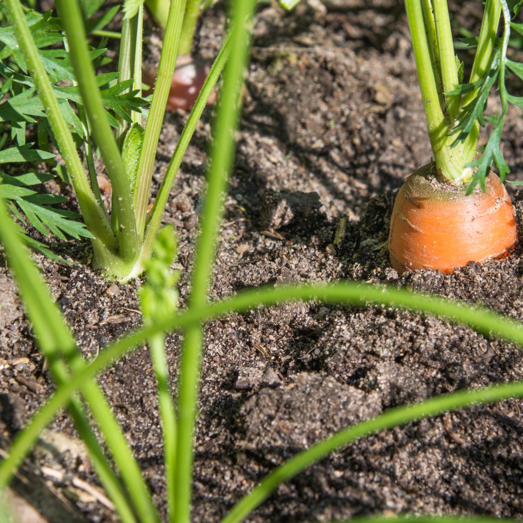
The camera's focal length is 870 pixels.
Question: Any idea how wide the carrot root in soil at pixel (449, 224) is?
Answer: 3.5 cm

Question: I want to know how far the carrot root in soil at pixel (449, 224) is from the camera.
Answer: 24.4 cm

